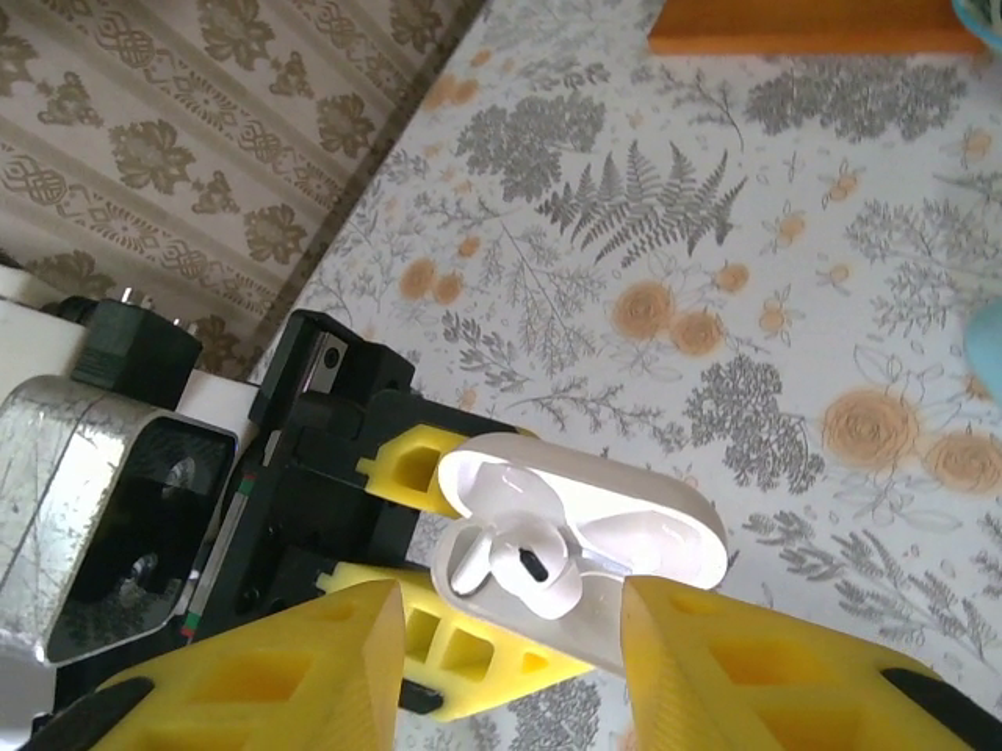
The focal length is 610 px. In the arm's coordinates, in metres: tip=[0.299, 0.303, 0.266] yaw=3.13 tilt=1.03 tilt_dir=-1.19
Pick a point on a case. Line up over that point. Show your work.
Case: at (642, 524)
Where the gripper would land: (617, 625)
Offset right in the image ≈ 0.012 m
Offset up in the image ≈ 0.016 m
Image right, in the arm's axes = (cos(yaw), sin(yaw)) = (cos(3.13), sin(3.13)) = (-1.000, 0.012)
Image up, in the arm's axes = (-sin(yaw), cos(yaw)) = (-0.012, -1.000)
Move = offset right × image right + offset up × image up = 0.012 × (-1.000, 0.012) + 0.016 × (-0.012, -1.000) = (-0.012, -0.016) m
Target = tip + move = (0.299, 0.303) + (-0.012, -0.016) = (0.287, 0.287) m
Length of the move = √((-0.012)² + (-0.016)²) = 0.02000 m
Lined up already (within 0.02 m)? 0.02000 ≥ 0.02, so no
